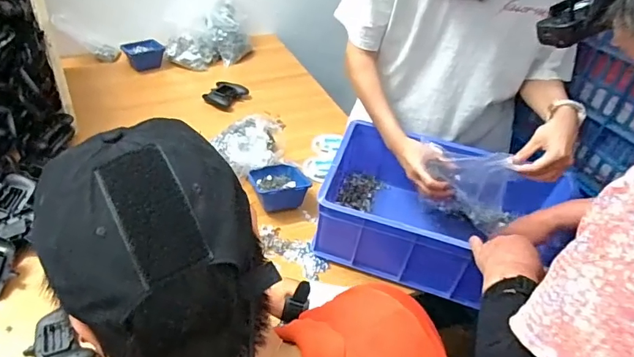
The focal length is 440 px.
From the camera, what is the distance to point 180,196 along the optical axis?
293mm

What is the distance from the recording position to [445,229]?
100.2cm

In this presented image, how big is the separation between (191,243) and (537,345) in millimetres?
300

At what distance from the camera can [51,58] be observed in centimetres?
94.3

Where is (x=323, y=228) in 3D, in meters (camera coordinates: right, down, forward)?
(0.007, 0.093, 0.834)

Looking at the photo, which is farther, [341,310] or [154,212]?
[341,310]

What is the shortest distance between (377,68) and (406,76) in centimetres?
6.2

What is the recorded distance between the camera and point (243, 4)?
155.3 cm

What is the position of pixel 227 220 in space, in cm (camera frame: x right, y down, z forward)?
(-6.6, 3.0, 31.5)

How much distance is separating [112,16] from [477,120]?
111.4cm

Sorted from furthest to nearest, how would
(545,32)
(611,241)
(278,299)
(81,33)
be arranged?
1. (81,33)
2. (278,299)
3. (545,32)
4. (611,241)

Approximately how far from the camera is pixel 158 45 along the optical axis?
1.356 meters

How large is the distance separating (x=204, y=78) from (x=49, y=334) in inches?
34.42

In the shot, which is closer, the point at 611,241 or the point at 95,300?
the point at 95,300

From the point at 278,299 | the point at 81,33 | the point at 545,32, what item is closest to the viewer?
the point at 545,32

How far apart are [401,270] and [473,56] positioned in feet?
1.421

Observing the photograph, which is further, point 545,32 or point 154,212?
point 545,32

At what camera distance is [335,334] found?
0.409 meters

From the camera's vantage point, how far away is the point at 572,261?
1.279 ft

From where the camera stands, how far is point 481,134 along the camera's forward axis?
1046 mm

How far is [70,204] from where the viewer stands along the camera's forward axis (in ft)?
0.913

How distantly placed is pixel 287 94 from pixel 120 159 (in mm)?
1078

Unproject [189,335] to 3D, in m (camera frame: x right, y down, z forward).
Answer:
(-0.088, 0.107, 0.294)
